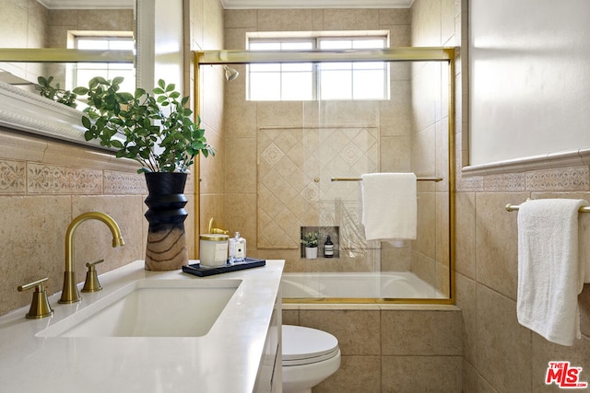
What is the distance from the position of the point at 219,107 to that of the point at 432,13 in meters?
1.54

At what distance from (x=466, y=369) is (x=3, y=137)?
2133 mm

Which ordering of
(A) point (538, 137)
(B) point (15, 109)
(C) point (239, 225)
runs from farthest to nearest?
(C) point (239, 225), (A) point (538, 137), (B) point (15, 109)

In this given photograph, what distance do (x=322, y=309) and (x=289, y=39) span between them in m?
2.26

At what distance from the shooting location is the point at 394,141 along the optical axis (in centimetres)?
223

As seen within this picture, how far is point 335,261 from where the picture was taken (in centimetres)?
230

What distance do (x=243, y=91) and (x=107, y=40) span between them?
192cm

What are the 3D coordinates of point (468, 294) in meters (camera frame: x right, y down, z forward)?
(0.87, 0.49, 1.96)

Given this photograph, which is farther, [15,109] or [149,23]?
[149,23]

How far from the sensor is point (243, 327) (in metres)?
0.65

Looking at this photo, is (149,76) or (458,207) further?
(458,207)

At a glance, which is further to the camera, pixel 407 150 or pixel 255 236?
pixel 255 236

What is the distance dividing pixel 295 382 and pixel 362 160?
1.25 m

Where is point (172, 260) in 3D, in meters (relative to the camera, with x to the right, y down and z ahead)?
(-0.36, 0.19, 1.17)

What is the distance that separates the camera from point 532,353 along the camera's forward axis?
1427 mm

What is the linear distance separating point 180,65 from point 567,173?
5.71ft

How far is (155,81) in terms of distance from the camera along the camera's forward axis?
152 centimetres

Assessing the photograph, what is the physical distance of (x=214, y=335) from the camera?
614mm

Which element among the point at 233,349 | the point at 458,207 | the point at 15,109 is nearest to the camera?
the point at 233,349

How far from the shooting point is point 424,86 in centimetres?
224

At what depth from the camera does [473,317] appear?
6.28 feet

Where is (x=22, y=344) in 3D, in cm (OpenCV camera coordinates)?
(-40, 22, 58)

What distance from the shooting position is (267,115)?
119 inches
